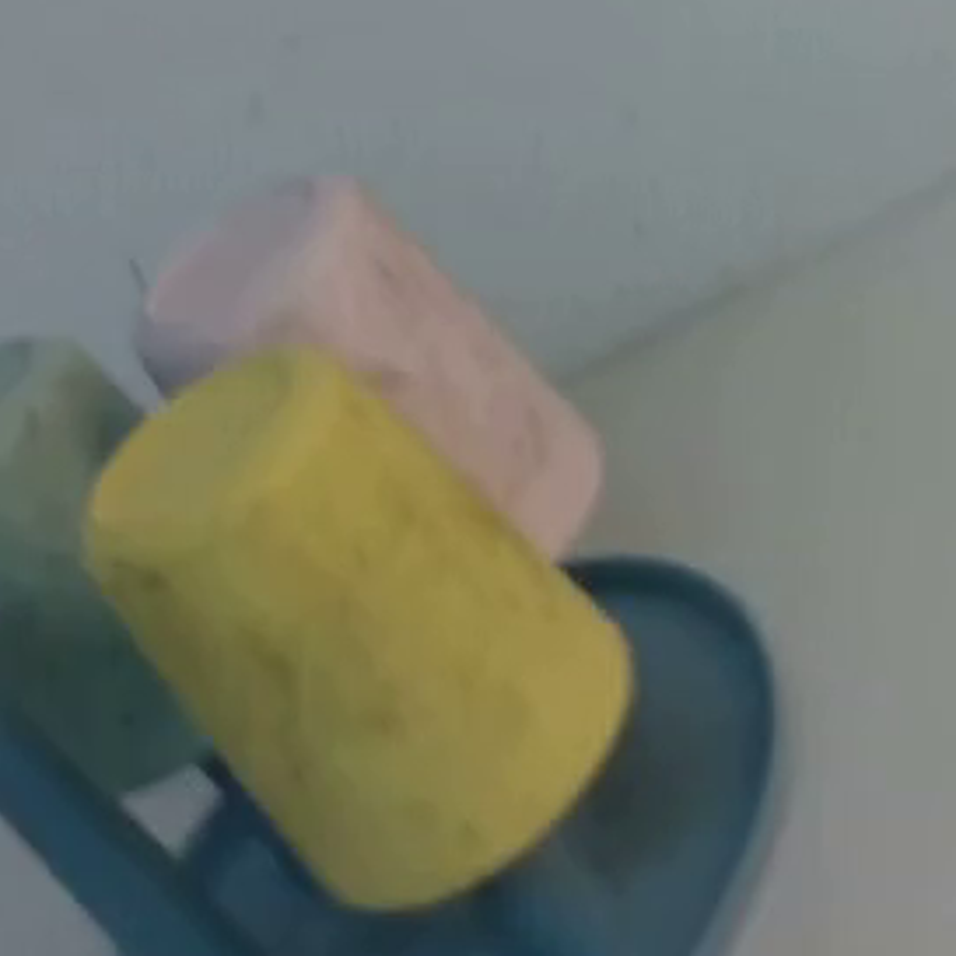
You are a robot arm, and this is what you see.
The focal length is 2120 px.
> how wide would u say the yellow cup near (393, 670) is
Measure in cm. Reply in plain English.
The width of the yellow cup near (393, 670) is 6.4cm.
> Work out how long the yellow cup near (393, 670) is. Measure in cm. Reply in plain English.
A ruler laid along the yellow cup near (393, 670) would read about 10.2cm.
